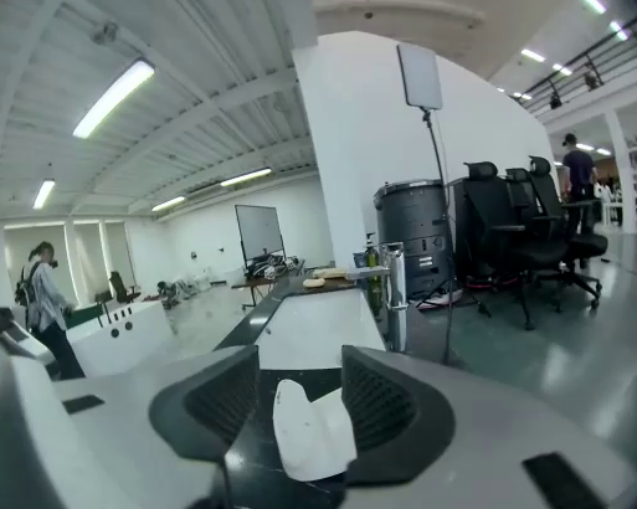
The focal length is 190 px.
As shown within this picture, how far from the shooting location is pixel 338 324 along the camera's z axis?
0.480 metres

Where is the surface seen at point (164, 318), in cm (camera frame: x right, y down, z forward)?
(-219.4, 93.7, 209.6)

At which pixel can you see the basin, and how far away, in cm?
(313,323), 50.2 cm

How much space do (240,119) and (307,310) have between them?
2.996 metres

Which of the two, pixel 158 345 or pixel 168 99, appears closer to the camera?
pixel 168 99

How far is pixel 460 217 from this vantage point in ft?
5.567

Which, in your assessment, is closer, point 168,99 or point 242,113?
point 168,99

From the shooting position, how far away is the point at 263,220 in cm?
348.3

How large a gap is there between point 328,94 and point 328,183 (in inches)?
29.99

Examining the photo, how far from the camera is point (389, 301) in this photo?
488 mm

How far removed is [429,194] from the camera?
53.38 inches

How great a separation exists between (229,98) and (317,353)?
8.701 ft

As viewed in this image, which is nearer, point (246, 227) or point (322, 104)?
point (322, 104)

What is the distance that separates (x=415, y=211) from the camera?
139.9 centimetres

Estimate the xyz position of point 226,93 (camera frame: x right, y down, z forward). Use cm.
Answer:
(-103.7, -194.6, 166.9)

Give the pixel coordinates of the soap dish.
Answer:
(313, 430)

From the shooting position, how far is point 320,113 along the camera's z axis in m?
1.319

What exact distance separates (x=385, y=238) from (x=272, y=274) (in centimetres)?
104.1

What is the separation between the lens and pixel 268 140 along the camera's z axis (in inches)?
126.17
